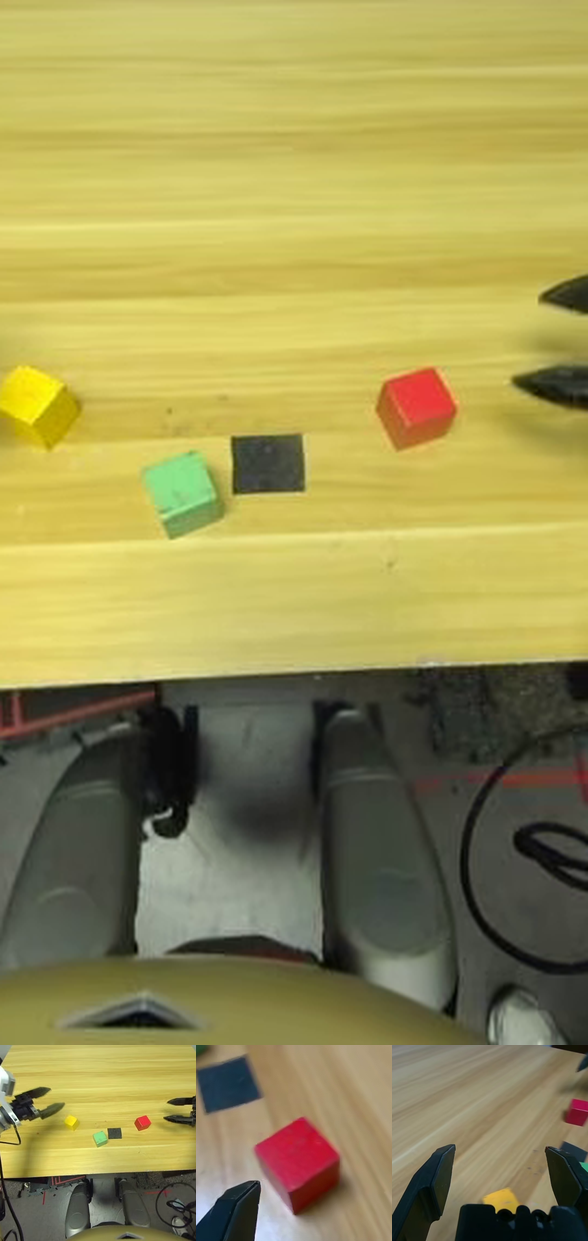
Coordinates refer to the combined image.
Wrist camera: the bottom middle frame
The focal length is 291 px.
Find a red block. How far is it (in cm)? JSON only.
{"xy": [298, 1164], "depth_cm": 16.9}
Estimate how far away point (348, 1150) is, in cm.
21.8
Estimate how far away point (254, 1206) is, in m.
0.114
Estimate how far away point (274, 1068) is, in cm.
25.5
